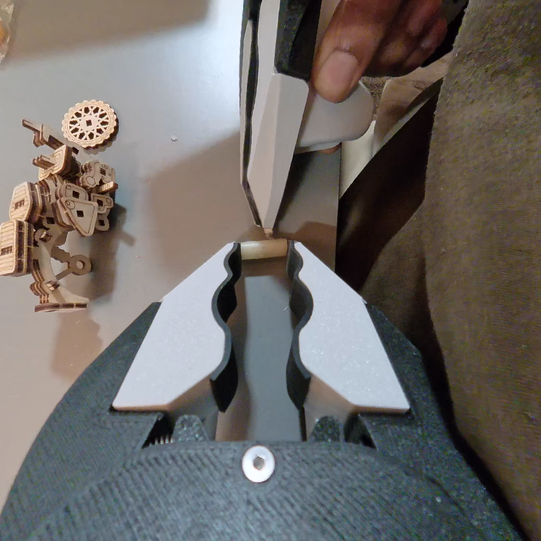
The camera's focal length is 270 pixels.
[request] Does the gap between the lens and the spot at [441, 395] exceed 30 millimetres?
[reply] yes
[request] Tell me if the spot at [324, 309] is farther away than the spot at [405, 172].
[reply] no
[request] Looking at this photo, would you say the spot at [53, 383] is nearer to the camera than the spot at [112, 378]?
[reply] no
